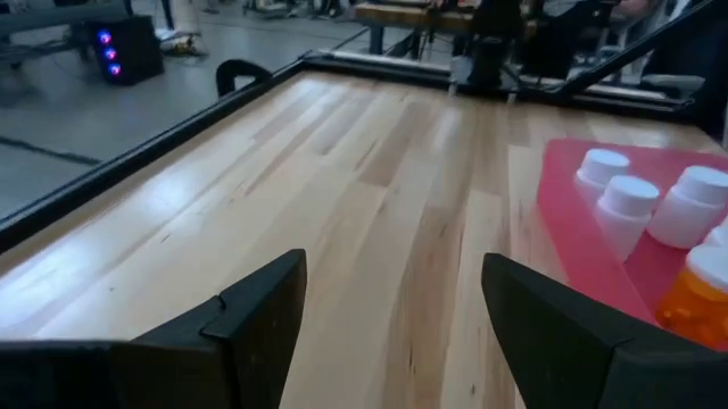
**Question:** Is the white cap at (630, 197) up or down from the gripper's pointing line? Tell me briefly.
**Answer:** Move down.

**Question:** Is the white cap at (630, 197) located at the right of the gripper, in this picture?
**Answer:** Yes.

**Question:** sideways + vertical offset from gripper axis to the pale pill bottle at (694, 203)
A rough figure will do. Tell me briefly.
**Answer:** Shift 28 centimeters to the right and 5 centimeters down.

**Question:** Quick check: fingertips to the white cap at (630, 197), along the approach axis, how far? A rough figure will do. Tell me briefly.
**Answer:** 18 centimeters or so.

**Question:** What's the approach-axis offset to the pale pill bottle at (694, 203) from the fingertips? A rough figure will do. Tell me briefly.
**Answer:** I'd say 21 centimeters.

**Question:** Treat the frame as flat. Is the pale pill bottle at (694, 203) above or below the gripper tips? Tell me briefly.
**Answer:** The pale pill bottle at (694, 203) appears above the gripper tips in the frame.

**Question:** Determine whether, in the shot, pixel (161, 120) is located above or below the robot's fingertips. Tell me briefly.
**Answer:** In the shot, pixel (161, 120) is above the robot's fingertips.

